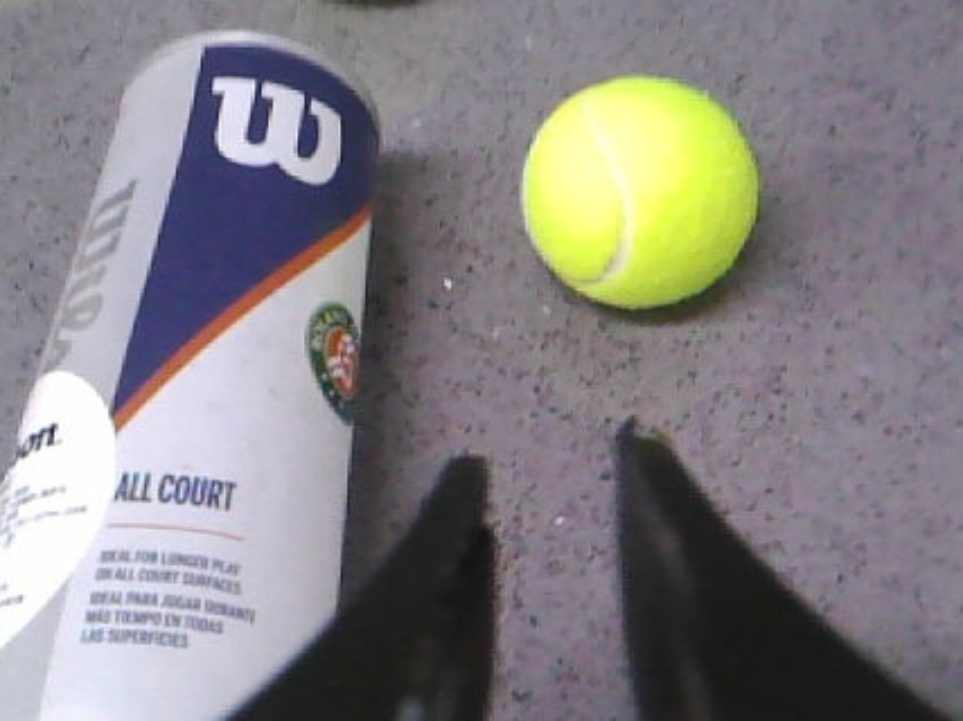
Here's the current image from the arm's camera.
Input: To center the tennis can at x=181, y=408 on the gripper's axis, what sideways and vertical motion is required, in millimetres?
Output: left by 72; down by 39
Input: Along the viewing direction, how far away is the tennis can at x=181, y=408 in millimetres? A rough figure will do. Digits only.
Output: 219
